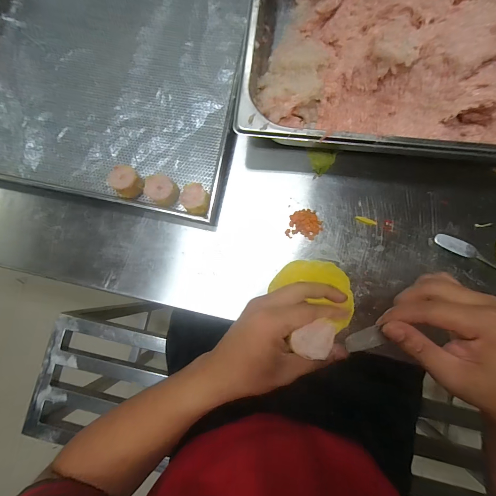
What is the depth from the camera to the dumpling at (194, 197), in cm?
38.6
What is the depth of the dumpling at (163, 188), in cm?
38.9
